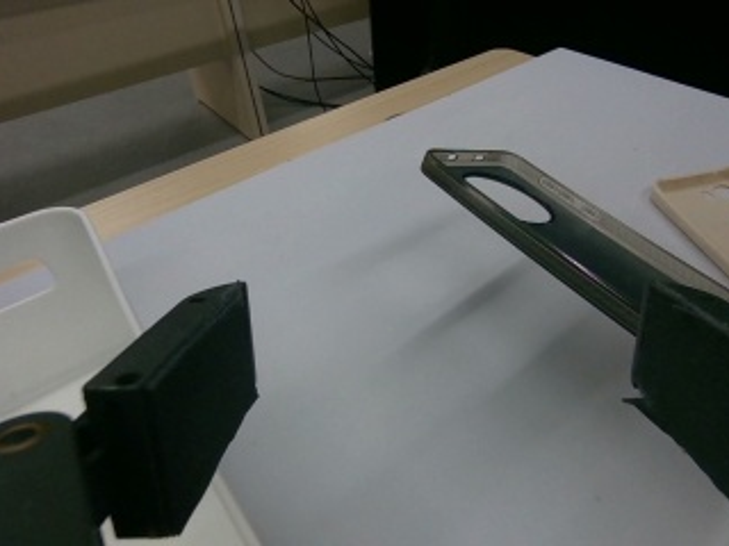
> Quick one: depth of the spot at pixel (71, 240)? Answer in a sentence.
It's about 10.3 inches away.
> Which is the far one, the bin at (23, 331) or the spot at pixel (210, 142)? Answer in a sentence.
The spot at pixel (210, 142) is further.
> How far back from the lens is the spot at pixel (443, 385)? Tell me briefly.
Estimated at 10.7 inches.
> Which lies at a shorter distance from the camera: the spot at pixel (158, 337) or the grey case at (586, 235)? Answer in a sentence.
The spot at pixel (158, 337) is the nearer one.
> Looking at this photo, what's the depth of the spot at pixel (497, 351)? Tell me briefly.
Around 11.1 inches.
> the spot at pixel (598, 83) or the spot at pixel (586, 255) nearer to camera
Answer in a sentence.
The spot at pixel (586, 255) is nearer the lens.
